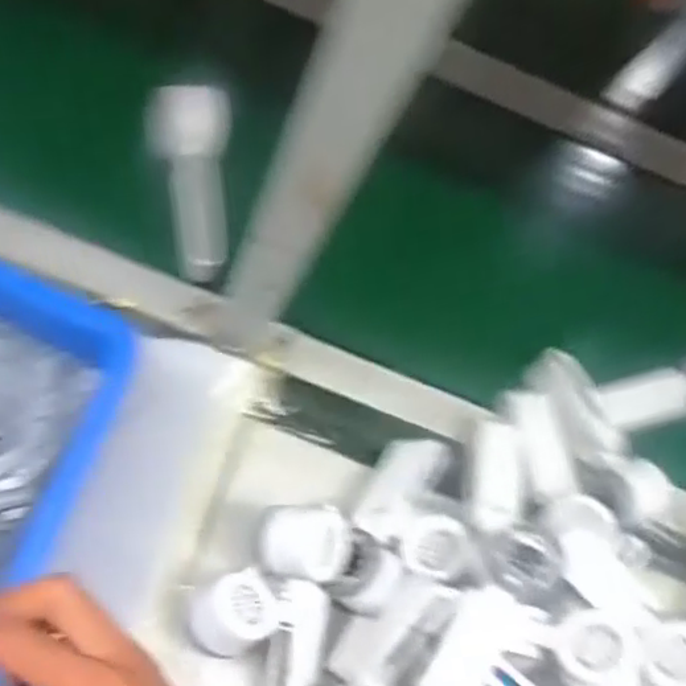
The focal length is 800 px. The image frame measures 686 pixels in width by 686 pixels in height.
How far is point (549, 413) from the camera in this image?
2.484 ft

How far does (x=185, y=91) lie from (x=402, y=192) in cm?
26.4

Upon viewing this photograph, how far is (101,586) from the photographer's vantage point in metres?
0.61

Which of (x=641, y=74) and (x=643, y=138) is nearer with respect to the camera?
(x=643, y=138)

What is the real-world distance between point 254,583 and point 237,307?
24.7 cm

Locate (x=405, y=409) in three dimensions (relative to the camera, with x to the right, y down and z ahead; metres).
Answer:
(0.049, 0.063, 0.739)

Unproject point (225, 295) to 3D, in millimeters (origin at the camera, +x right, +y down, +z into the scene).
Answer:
(-107, -38, 724)

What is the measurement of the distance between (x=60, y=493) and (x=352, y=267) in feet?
1.41

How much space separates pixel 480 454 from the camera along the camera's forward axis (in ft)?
2.40

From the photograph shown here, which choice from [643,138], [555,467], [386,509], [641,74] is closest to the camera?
[386,509]

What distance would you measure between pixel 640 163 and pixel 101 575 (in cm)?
69.9

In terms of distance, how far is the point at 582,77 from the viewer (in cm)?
110.6

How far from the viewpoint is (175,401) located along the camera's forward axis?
65.0 cm

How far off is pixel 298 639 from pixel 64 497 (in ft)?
0.71

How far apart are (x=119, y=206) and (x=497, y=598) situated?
627 millimetres

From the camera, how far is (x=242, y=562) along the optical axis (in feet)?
2.07

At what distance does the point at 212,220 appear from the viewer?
2.396 feet

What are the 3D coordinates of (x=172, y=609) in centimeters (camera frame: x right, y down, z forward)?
(-13.8, 21.7, 62.0)

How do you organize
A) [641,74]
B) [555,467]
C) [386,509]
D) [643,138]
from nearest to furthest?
[386,509]
[555,467]
[643,138]
[641,74]

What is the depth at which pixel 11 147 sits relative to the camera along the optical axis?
952mm

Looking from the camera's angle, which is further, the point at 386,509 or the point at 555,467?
the point at 555,467

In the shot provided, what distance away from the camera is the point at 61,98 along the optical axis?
93.5 cm
